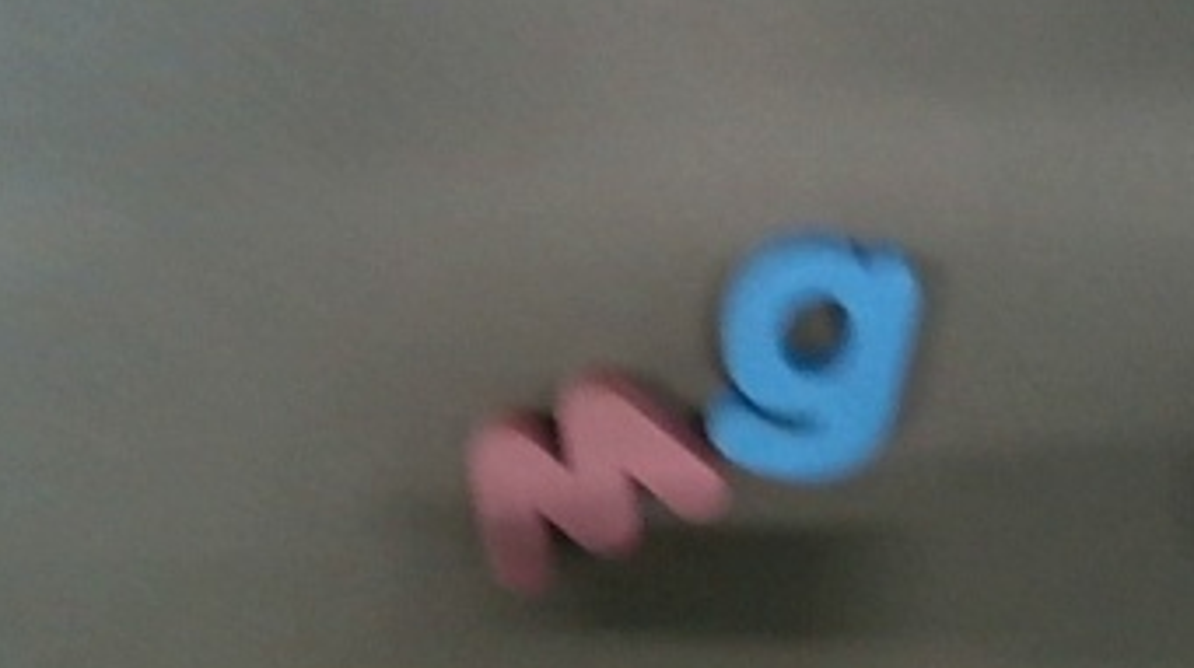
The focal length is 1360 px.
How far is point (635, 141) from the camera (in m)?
0.18
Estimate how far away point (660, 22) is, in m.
0.17
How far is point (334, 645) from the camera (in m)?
0.21
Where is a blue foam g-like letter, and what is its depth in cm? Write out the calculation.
Location: (800, 414)
Edges: (787, 481), (836, 238)
Span in pixels = √((836 - 787)² + (481 - 238)²) = 248 px
Real span ≈ 3.5 cm
Distance = focal length · real span / span in pixels = 1360 · 3.5 / 248 = 19.2 cm
